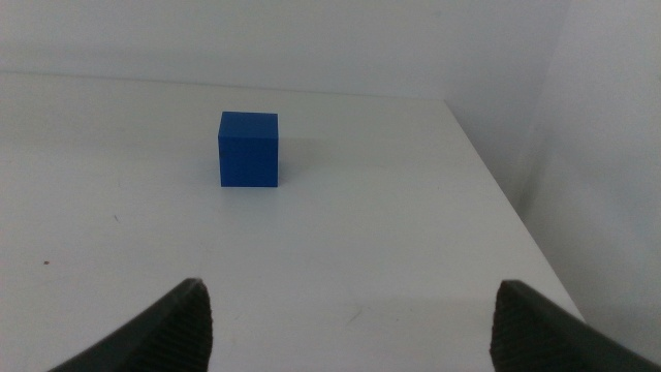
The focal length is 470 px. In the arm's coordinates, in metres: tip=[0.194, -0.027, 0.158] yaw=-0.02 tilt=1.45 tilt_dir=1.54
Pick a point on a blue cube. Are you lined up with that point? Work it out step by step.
Blue cube: at (249, 128)
Where the gripper would land if lowered straight down: below the image
Gap right in the image ≈ -0.075 m
Gap up in the image ≈ 0.308 m
Image right, in the arm's axes = (cos(yaw), sin(yaw)) = (cos(-0.02), sin(-0.02)) = (1.000, -0.020)
Image up, in the arm's axes = (-sin(yaw), cos(yaw)) = (0.020, 1.000)
Move = gap right × image right + gap up × image up = -0.075 × (1.000, -0.020) + 0.308 × (0.020, 1.000) = (-0.069, 0.309) m
Goal = tip + move = (0.194, -0.027) + (-0.069, 0.309) = (0.125, 0.282) m
Distance to move = √((-0.069)² + 0.309²) = 0.317 m
Lined up (within 0.02 m)? 0.317 ≥ 0.02, so no
